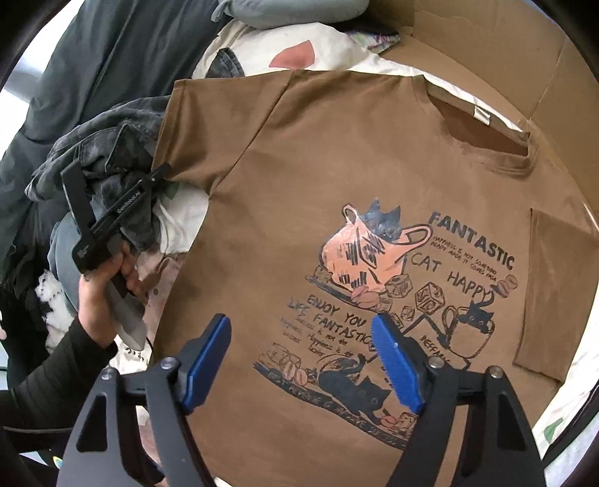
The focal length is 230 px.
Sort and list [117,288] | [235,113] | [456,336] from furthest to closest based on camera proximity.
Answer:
[235,113]
[117,288]
[456,336]

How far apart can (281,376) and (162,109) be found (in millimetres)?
408

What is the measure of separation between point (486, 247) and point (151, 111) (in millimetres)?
476

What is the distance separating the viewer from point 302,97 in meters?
0.27

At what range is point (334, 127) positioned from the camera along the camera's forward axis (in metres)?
0.26

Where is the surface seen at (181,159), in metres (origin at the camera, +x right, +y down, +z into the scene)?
(-0.169, -0.132, 0.278)

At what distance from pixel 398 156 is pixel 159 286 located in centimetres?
37.4

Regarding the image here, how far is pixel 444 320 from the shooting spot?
184 millimetres

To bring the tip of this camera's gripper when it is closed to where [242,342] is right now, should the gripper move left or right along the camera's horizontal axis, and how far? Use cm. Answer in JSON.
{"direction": "left", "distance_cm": 6.7}

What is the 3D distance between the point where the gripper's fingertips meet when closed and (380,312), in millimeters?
111

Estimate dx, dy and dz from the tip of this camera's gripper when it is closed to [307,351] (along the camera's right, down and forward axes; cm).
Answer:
(0.6, 6.6, 9.0)

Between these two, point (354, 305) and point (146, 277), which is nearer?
point (354, 305)

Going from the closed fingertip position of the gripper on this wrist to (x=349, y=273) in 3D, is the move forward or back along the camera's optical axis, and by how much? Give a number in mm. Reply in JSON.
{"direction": "forward", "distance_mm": 94}

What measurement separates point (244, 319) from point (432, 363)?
0.703ft

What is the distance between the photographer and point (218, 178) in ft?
0.94

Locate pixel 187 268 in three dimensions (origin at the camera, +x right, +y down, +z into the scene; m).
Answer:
(-0.152, 0.024, 0.285)

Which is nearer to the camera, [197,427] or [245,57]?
[197,427]

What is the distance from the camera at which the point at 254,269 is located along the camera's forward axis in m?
0.26

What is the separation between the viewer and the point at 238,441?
21.6 centimetres

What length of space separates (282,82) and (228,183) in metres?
0.17

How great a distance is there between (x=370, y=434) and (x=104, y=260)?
355mm

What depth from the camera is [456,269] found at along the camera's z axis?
0.618 feet

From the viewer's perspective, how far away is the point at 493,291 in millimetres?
170

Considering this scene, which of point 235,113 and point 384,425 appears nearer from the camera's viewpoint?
point 384,425

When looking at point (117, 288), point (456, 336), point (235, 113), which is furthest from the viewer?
point (235, 113)

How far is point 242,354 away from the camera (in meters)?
0.24

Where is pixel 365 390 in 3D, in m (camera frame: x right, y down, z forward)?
(0.065, 0.139, 0.193)
